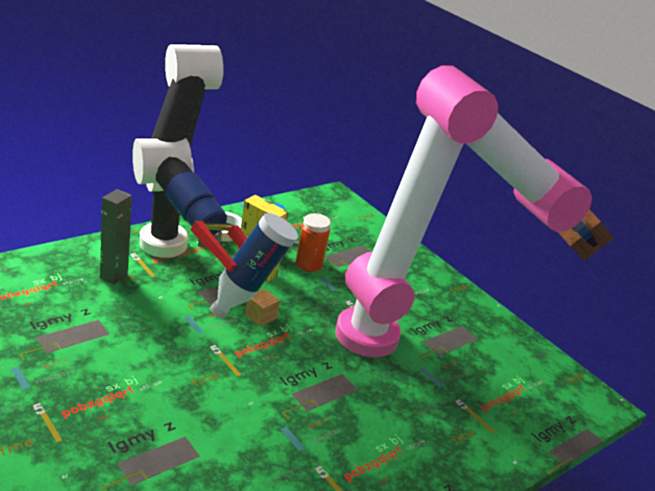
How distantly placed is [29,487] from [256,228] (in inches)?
20.73

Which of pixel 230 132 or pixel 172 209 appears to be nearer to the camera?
pixel 172 209

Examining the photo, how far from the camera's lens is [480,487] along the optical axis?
4.482 ft

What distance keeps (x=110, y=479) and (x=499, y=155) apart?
0.869m

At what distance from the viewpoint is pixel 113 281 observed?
1654 millimetres

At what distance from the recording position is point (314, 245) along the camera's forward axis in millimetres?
1782

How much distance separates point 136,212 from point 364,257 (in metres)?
1.892

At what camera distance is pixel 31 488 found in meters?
1.203

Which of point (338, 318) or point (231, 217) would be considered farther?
point (231, 217)

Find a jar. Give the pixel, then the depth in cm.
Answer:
(313, 242), 177.9 cm

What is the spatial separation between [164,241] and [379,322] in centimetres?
53.2

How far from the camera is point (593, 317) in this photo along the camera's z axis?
126.59 inches

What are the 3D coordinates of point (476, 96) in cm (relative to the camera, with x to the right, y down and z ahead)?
(25.4, -25.4, 134.4)

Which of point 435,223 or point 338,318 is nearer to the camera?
point 338,318

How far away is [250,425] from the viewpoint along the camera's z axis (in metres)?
1.391

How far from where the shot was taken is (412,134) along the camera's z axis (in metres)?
4.463

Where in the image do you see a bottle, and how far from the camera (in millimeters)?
[254,263], 1257 millimeters

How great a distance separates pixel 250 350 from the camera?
156.0cm

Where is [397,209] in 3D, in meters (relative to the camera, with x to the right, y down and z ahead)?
(0.132, -0.069, 1.483)
